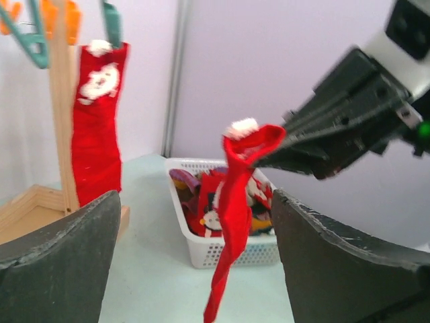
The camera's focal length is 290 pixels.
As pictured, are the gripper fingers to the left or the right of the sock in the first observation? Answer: right
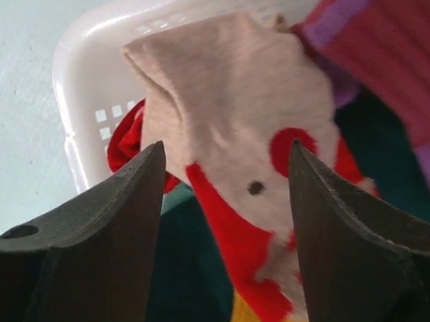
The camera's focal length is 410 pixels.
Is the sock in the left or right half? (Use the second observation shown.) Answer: right
